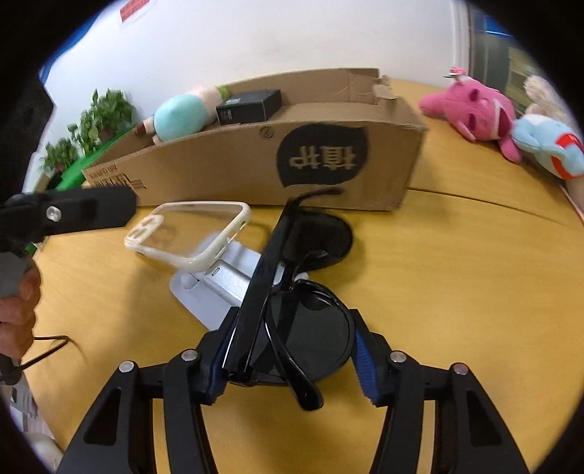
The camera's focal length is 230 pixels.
(1) How much distance lies between the open brown cardboard box at pixel column 256, row 168 and the point at pixel column 292, row 310, point to point, in centimetres?
Solution: 11 centimetres
(2) Compute the norm of the vector from the spot at pixel column 456, row 193 to the spot at pixel column 221, row 159. Measure in centimetres.
Solution: 23 centimetres
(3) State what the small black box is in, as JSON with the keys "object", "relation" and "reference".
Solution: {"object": "small black box", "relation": "in", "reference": "cardboard box"}
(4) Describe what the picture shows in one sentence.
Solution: A black gripper reaches over a wooden table where a glossy black object lies by a white-rimmed clear case, with an open cardboard box, soft toys and green plants behind.
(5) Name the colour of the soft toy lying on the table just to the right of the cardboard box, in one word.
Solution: Pink
